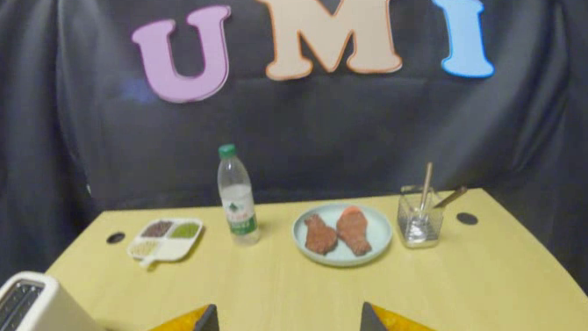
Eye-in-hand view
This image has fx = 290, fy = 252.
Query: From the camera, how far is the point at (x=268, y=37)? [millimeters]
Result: Estimated at 715 millimeters.
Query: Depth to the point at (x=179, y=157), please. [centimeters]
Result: I'd say 85.1 centimeters.
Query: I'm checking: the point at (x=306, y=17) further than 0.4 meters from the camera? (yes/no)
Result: yes
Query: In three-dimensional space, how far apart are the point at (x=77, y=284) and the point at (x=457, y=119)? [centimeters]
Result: roughly 111.4 centimeters
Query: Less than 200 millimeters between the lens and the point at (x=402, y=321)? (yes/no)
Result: yes
